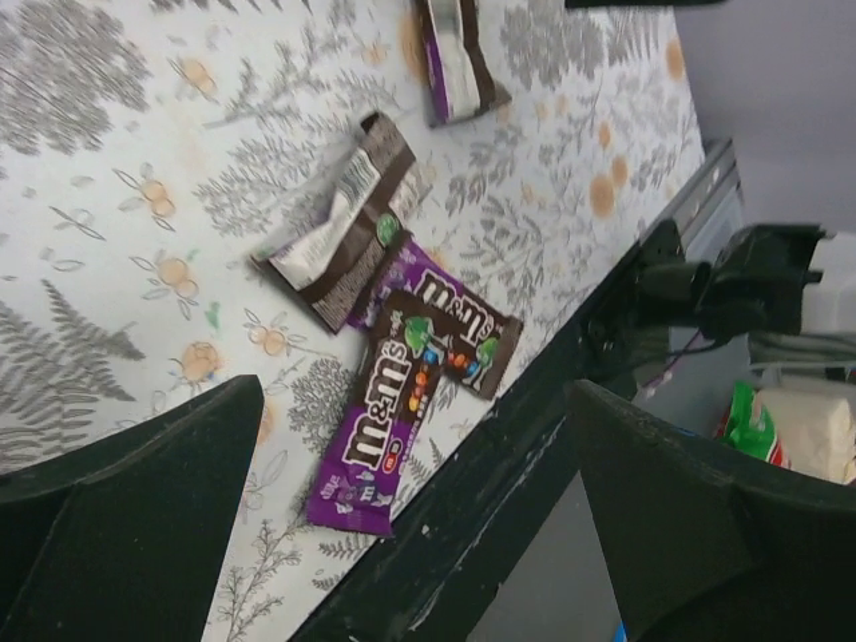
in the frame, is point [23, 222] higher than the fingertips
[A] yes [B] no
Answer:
[A] yes
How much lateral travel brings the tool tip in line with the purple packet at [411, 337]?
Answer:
Left: 0.3 centimetres
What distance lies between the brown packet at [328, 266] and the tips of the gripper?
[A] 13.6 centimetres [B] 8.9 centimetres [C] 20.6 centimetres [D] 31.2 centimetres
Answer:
[A] 13.6 centimetres
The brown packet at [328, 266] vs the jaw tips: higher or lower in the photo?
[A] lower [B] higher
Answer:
[B] higher
